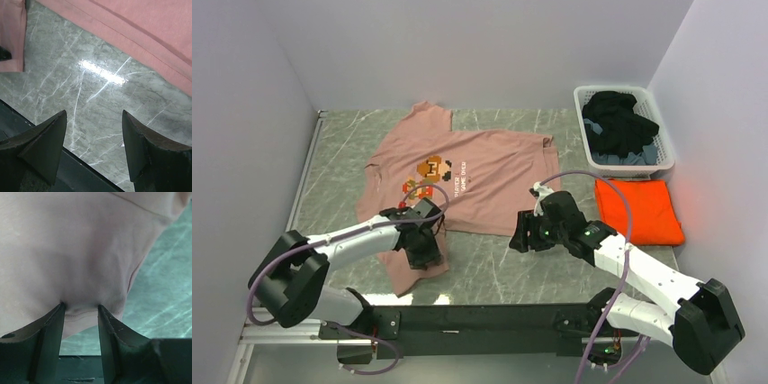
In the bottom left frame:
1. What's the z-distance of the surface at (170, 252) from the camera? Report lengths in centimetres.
around 13.4 centimetres
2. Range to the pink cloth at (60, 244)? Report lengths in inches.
around 4.3 inches
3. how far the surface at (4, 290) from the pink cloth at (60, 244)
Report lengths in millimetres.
around 63 millimetres
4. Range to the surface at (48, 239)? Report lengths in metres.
around 0.105 metres
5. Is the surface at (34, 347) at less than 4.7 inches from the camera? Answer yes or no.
yes
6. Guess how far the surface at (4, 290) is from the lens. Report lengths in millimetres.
around 125 millimetres
